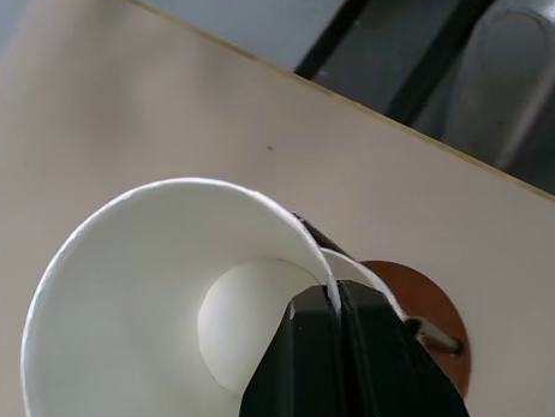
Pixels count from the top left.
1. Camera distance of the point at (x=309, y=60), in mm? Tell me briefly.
The depth is 1032 millimetres.
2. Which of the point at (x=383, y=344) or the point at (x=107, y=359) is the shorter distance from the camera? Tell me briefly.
The nearer one is the point at (x=383, y=344).
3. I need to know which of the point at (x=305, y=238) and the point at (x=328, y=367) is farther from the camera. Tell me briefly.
The point at (x=305, y=238) is the farther one.
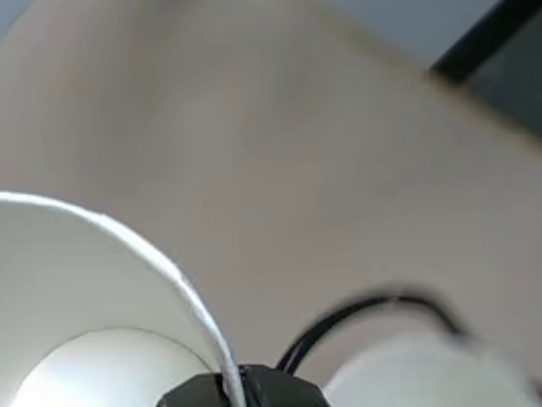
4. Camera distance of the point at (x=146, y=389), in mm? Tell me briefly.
The depth is 143 millimetres.
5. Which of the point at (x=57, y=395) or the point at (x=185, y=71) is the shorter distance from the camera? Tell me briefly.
The nearer one is the point at (x=57, y=395).
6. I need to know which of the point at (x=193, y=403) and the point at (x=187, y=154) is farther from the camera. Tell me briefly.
The point at (x=187, y=154) is the farther one.
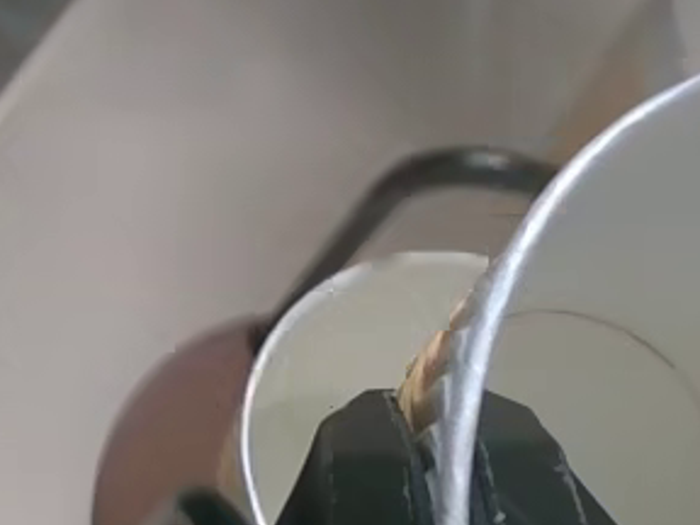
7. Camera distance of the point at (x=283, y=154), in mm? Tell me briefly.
The depth is 286 millimetres.
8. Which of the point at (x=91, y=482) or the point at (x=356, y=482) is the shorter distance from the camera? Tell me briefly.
The nearer one is the point at (x=356, y=482).
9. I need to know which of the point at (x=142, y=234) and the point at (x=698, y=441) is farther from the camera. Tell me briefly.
The point at (x=142, y=234) is the farther one.
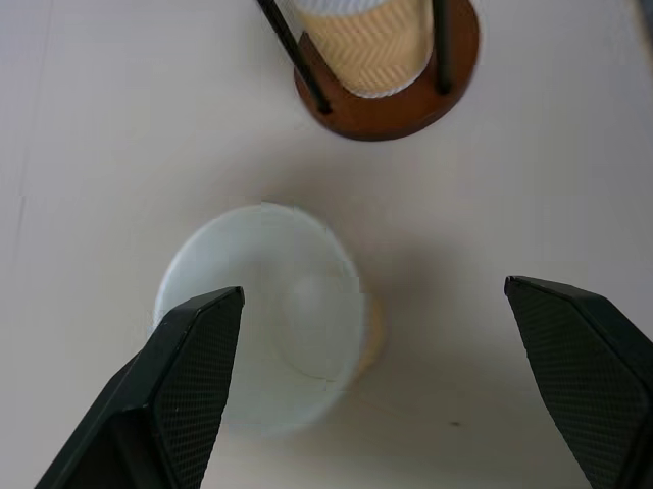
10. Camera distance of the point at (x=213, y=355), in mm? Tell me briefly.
The depth is 82 millimetres.
